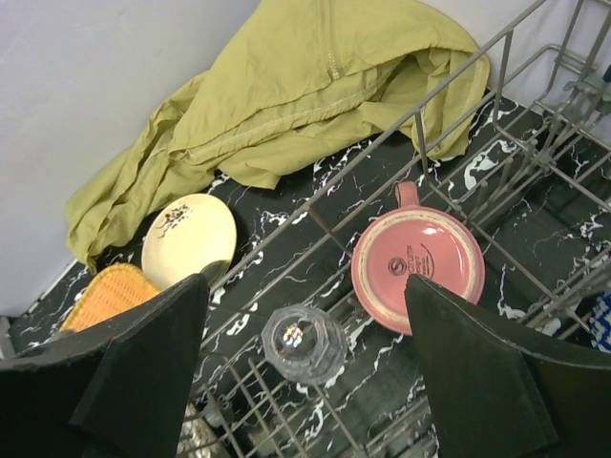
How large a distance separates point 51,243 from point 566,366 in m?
0.72

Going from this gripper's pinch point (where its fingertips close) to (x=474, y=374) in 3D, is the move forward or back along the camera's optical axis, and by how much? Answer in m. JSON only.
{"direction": "back", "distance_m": 0.061}

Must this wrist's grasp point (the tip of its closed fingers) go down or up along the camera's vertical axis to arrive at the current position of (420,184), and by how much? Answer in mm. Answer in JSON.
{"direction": "up", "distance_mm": 75}

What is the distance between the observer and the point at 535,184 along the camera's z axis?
386 millimetres

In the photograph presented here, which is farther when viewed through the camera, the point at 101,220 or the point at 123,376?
the point at 101,220

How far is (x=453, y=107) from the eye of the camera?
1.348 ft

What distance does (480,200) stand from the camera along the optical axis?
0.39 m

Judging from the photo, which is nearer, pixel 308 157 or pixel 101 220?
pixel 308 157

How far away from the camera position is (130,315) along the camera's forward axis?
3.93 inches

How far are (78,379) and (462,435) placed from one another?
0.294ft

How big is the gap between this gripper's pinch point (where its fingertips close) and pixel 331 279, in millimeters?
282

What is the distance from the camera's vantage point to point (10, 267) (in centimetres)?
58.9

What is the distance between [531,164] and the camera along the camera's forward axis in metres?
0.34

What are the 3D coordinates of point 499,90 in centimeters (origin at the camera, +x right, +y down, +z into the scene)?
(16.6, -12.5, 32.3)

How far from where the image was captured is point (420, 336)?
5.14 inches

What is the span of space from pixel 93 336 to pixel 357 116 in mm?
433

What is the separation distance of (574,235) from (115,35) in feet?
1.95

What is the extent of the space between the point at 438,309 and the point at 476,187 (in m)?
0.30

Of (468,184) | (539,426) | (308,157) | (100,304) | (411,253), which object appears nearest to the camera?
(539,426)

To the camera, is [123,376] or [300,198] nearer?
[123,376]

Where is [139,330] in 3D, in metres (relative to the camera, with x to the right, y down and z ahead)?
(-0.041, 0.024, 0.090)

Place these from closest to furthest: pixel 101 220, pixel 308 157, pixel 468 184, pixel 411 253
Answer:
1. pixel 411 253
2. pixel 468 184
3. pixel 308 157
4. pixel 101 220

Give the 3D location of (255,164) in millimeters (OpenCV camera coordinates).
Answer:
(-68, -87, 473)

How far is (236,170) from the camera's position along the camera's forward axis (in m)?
0.50

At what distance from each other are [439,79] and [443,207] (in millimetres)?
142

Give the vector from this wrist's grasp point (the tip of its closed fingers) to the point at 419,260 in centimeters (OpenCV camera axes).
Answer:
(7.5, -0.2, 9.8)

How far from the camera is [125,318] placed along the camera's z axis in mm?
98
